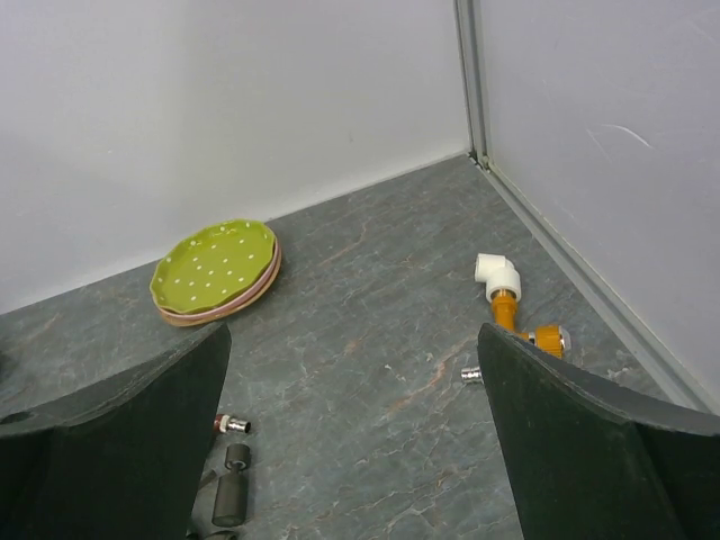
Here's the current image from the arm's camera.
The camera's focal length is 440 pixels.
### If paper is unrolled rightward across the image from beyond both, which of the orange tap near (509,304) or the grey tap near (231,486) vanishes under it second? Return JSON.
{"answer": "the orange tap"}

### Sliding the orange tap near (509,304) toward the grey tap near (231,486)? Push it left or right, as the camera sees it? Return JSON.
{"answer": "left"}

### If the image were displayed upside down on a monitor, which of the grey tap near (231,486) or the orange tap near (509,304) would a viewer see further down the screen? Return JSON.
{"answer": "the orange tap"}

### Suppose the wrist-camera picture is spun 180 degrees. Of the grey tap near (231,486) or the orange tap near (509,304), which ends up closer to the image's bottom? Return JSON.
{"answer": "the orange tap"}

